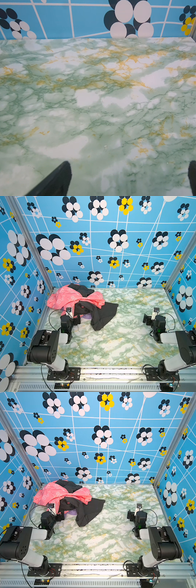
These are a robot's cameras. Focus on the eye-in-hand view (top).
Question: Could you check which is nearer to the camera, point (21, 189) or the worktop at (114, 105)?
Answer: point (21, 189)

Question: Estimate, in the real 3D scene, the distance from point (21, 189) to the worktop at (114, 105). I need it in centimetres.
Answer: 14.9 centimetres

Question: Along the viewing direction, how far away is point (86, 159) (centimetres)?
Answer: 16.6 centimetres

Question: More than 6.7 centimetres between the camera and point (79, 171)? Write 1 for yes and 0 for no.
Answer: 1

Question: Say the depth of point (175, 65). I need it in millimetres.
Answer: 254 millimetres

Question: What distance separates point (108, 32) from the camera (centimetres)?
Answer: 40.1 centimetres

